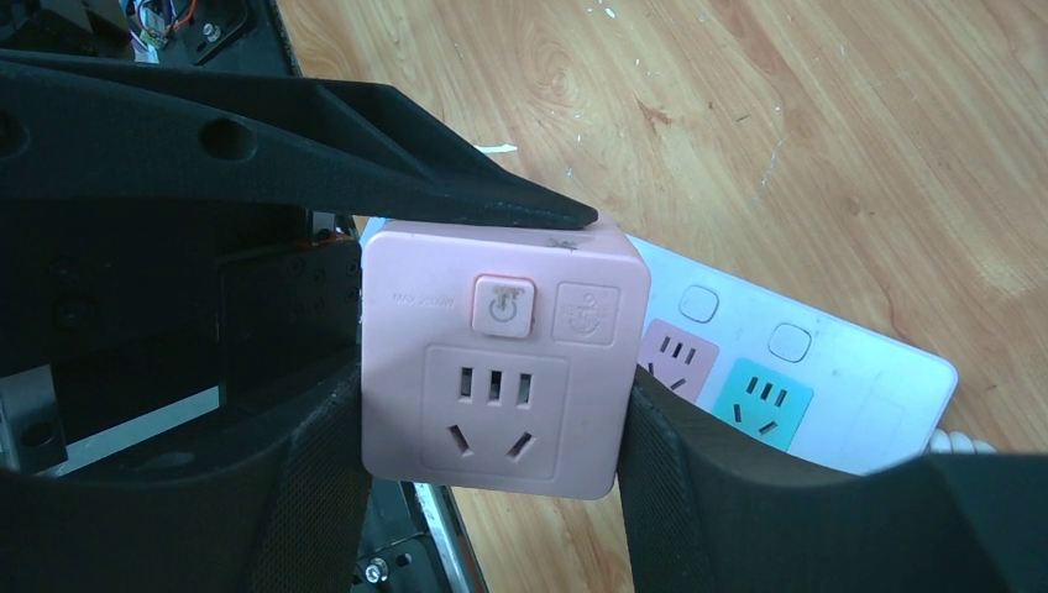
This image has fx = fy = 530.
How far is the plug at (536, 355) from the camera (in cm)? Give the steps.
Real size ≈ 5.6 cm
Edges: (362, 354), (635, 357)
Size in pixels = sqrt((635 - 362)^2 + (357 - 354)^2) = 273 px
Depth = focal length * real size / size in pixels = 530 * 5.6 / 273 = 10.9 cm
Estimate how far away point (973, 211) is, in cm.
23.9
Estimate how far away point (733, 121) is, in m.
0.283
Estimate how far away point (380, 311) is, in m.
0.108
